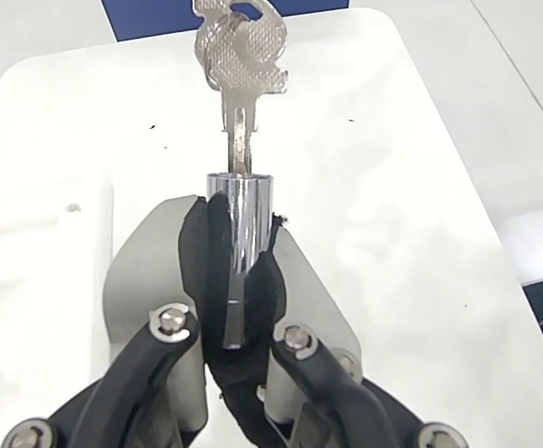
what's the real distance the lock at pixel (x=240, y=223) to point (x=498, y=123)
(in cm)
146.6 cm
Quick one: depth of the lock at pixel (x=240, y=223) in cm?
11.0 cm
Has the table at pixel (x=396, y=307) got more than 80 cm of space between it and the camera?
no
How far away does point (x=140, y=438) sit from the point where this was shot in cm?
7.0 cm
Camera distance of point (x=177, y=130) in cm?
51.9 cm
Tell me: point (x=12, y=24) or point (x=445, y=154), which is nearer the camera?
point (x=445, y=154)
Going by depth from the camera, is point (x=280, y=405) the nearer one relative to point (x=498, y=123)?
yes
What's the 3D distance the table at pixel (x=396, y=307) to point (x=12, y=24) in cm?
202.1 cm
